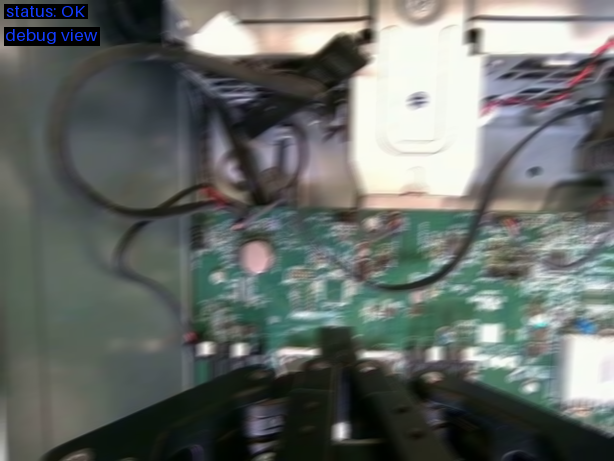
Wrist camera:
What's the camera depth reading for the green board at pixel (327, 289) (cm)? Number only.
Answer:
23.8
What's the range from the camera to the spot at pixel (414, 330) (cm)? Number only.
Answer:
23.6
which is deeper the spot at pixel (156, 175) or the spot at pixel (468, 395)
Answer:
spot at pixel (156, 175)
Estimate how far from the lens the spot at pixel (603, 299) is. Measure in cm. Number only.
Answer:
22.7
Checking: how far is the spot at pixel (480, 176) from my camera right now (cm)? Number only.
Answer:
23.7
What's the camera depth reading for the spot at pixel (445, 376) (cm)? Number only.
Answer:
10.5
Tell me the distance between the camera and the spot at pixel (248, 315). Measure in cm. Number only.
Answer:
24.3
